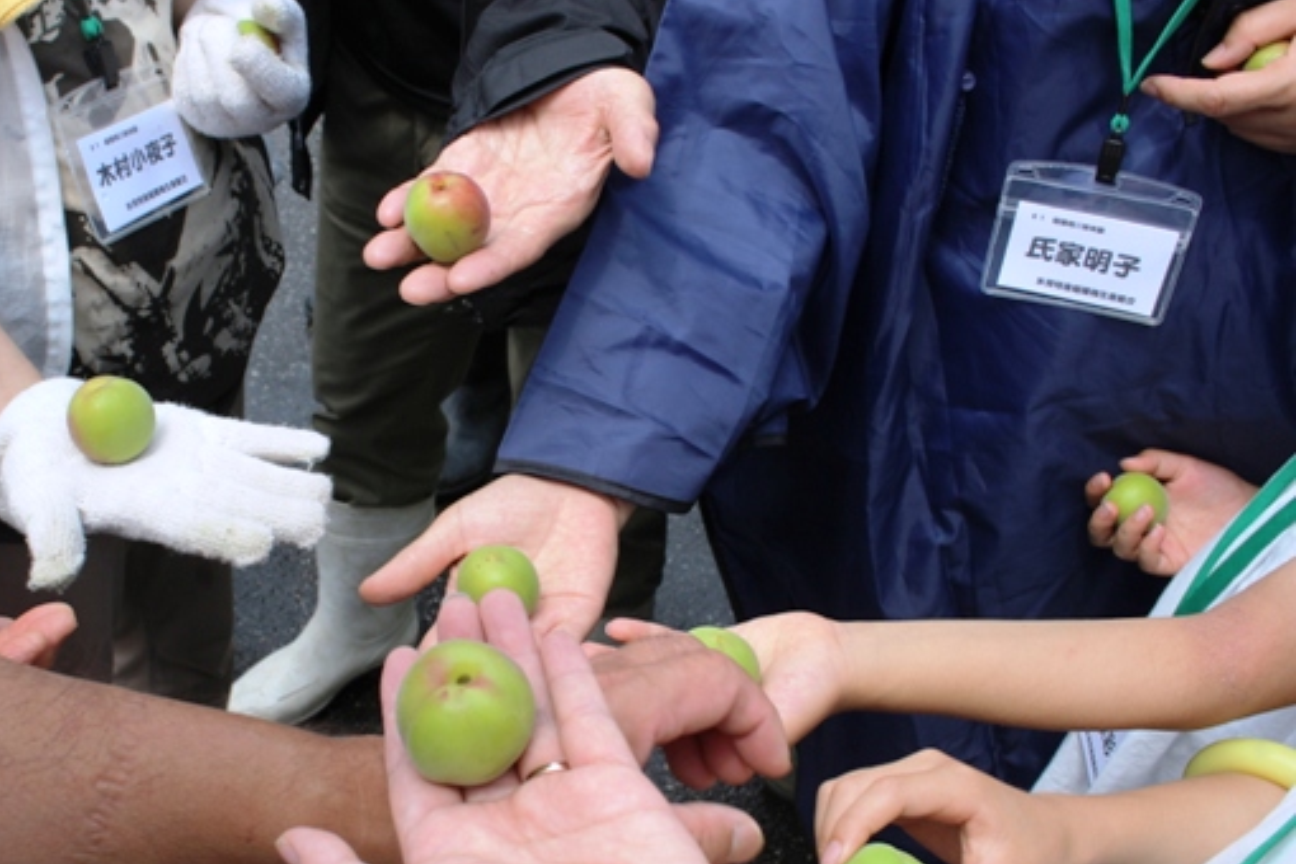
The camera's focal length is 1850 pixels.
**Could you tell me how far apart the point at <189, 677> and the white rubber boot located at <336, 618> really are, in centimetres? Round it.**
17 cm

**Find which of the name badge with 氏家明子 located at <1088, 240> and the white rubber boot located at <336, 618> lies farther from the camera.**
the white rubber boot

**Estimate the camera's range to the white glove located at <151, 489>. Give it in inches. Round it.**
35 in

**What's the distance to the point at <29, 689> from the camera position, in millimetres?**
728 mm

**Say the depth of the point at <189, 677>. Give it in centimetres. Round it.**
120 cm

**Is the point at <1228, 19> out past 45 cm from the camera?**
yes

